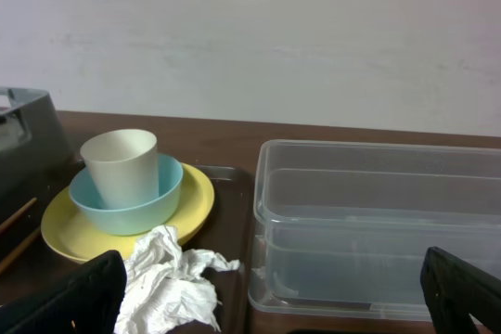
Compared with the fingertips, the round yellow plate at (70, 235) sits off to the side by 20.8 cm to the left.
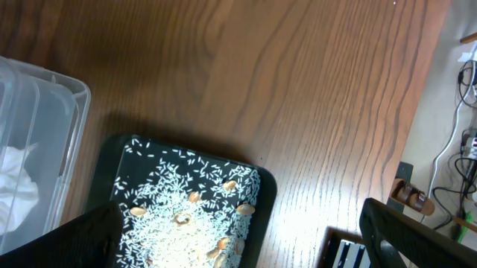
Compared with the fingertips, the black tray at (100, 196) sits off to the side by 15.7 cm to the left.
